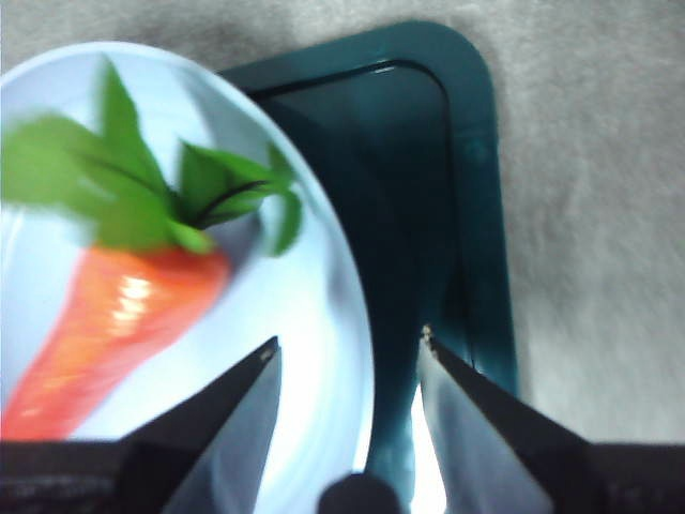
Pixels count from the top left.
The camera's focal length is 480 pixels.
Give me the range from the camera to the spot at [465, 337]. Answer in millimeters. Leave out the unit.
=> 148
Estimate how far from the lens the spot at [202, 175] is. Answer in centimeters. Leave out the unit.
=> 12.7
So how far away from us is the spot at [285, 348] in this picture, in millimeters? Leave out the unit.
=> 166
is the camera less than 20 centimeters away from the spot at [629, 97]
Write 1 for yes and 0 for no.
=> 1
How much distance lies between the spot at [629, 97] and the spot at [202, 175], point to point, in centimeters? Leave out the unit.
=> 11.8
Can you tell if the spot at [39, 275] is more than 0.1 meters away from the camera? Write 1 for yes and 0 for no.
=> 1
